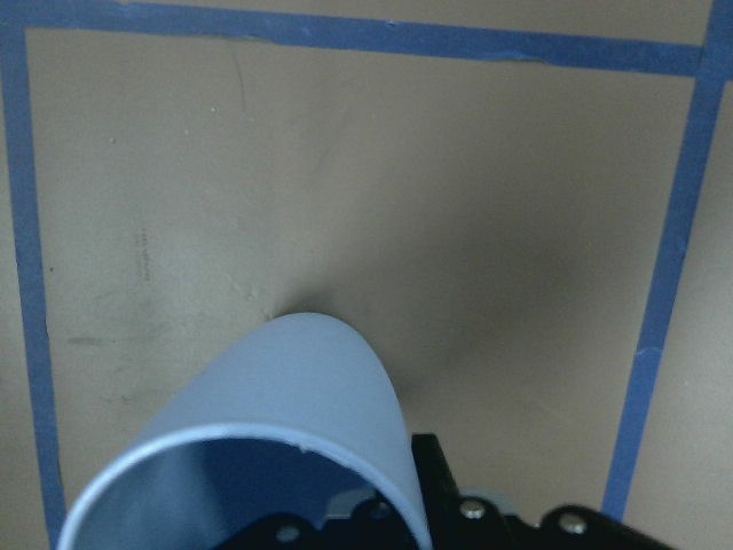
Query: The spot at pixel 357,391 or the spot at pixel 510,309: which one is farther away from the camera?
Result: The spot at pixel 510,309 is further away.
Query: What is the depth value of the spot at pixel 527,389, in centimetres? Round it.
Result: Looks like 21 cm.
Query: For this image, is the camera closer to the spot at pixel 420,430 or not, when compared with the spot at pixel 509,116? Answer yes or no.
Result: no
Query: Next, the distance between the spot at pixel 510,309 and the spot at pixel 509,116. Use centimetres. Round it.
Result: About 7 cm, straight-line.
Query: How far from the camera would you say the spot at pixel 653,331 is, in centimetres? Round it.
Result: It's about 20 cm away.
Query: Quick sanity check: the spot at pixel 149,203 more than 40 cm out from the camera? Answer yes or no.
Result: no
